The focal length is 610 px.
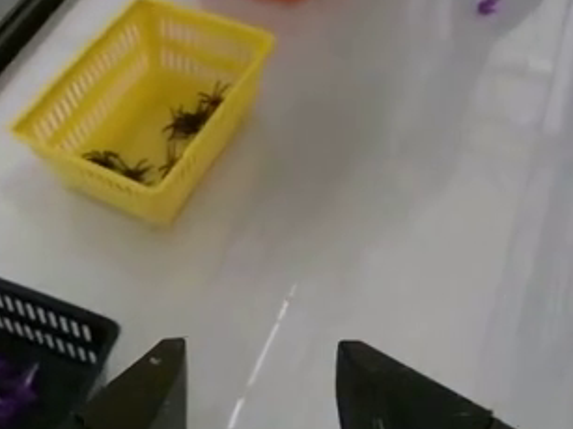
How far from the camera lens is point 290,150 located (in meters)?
0.431

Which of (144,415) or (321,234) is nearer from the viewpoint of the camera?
(144,415)

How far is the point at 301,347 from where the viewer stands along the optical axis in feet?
1.130

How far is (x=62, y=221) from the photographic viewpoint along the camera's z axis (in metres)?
0.387

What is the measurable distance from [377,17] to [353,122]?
0.121m

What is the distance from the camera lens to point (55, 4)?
517mm

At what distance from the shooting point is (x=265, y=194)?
16.01 inches

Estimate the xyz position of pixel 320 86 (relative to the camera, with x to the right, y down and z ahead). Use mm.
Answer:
(23, -95, 469)

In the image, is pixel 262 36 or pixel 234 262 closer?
pixel 234 262

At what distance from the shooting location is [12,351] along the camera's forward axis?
0.327 m

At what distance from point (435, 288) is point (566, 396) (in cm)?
8.8

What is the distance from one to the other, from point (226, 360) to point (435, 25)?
1.081 feet

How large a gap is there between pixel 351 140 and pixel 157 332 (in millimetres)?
193

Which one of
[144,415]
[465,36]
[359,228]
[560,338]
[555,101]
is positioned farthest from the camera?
[465,36]

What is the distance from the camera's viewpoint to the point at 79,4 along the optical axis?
0.523m

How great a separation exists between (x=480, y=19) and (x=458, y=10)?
2.0cm

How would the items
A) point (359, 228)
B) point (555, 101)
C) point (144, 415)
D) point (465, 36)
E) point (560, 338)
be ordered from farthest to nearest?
1. point (465, 36)
2. point (555, 101)
3. point (359, 228)
4. point (560, 338)
5. point (144, 415)

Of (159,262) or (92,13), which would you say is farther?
(92,13)

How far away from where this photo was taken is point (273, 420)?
12.55 inches

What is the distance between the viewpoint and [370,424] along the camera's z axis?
0.088m

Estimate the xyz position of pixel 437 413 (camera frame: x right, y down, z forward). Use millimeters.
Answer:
(19, 25, 78)

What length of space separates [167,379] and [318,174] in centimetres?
34.1

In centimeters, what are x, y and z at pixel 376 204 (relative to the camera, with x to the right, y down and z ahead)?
(5.6, -0.6, 40.6)
